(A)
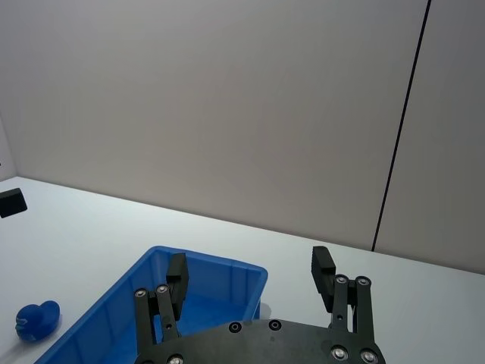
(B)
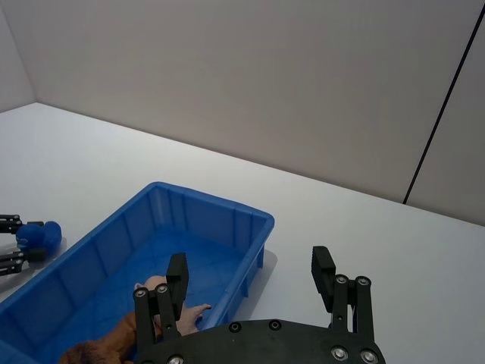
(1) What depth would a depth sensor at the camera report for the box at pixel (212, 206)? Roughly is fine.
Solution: 374 millimeters
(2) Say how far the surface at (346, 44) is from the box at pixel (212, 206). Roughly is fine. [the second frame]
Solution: 293 millimeters
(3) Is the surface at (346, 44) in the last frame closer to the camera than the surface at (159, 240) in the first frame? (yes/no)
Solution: yes
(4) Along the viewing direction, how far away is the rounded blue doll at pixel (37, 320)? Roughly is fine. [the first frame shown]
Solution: 362 millimeters
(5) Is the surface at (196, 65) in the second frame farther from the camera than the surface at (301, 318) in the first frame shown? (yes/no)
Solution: yes
